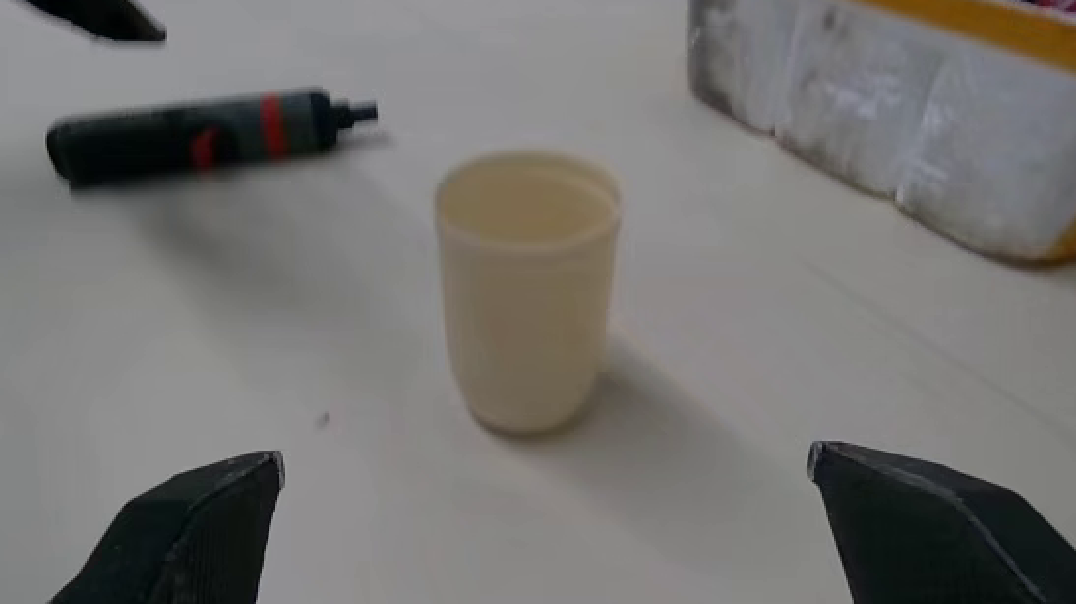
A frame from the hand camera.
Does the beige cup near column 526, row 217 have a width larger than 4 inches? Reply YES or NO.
NO
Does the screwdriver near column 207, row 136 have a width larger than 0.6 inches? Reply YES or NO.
YES
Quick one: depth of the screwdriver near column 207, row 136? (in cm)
It's roughly 41.0 centimeters from the lens.
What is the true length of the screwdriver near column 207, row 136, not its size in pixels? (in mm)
My estimate is 173 millimeters.
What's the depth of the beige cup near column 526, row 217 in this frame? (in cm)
25.8 centimeters or so.
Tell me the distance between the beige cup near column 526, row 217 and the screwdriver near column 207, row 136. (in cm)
About 23.3 centimeters.
